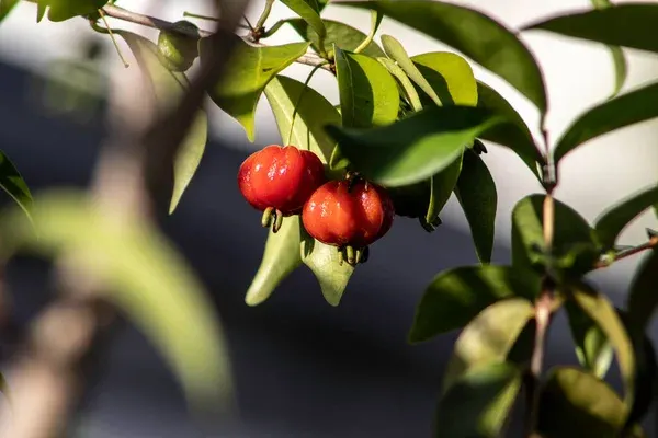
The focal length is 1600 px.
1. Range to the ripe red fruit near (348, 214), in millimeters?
399
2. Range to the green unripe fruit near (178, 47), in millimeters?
408
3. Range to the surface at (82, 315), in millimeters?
226
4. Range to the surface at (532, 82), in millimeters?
372
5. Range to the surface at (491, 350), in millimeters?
355
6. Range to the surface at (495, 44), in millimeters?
363
